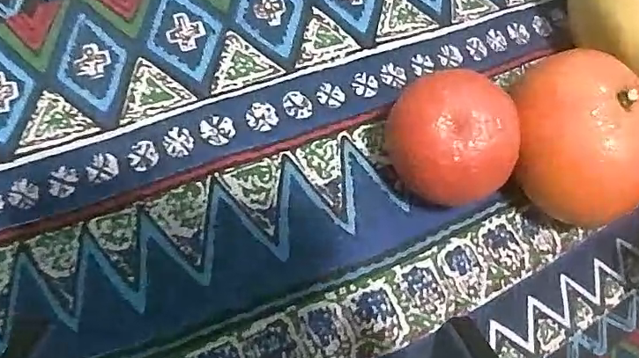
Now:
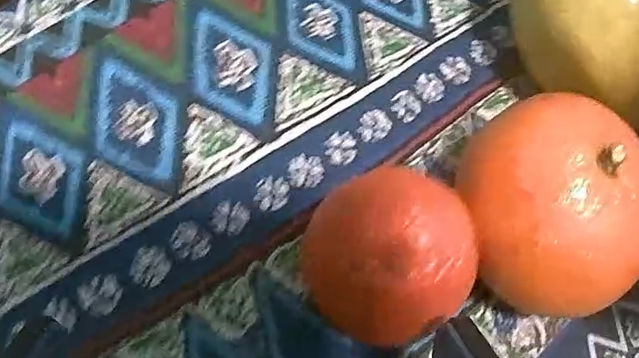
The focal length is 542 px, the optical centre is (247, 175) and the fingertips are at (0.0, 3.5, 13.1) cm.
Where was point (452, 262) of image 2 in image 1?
[501, 148]
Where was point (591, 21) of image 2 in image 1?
[627, 7]
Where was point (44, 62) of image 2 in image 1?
out of view
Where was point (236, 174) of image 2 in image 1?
[340, 65]
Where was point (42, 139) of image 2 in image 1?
[191, 5]
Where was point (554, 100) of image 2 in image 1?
[591, 53]
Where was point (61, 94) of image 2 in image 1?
out of view
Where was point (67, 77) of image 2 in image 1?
out of view
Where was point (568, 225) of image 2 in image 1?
[591, 139]
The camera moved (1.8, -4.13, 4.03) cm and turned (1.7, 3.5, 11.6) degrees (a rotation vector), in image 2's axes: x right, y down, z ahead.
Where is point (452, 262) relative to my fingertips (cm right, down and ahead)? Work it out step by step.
Match in image 1: (501, 148)
Lens distortion: too large to triangulate
Estimated depth ≈ 12.1 cm
Right of the camera ≈ 4.9 cm
Down from the camera ≈ 2.1 cm
Offset = (right, down, depth) − fingertips = (4.9, 2.1, 12.1) − (0.0, 3.5, 13.1) = (4.9, -1.4, -1.0) cm
Between the fingers? maybe
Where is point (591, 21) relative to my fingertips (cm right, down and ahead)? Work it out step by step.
Match in image 1: (627, 7)
Lens distortion: too large to triangulate
Estimated depth ≈ 13.7 cm
Right of the camera ≈ 10.6 cm
Down from the camera ≈ -4.8 cm
Offset = (right, down, depth) − fingertips = (10.6, -4.8, 13.7) − (0.0, 3.5, 13.1) = (10.6, -8.3, 0.6) cm
Between the fingers? no
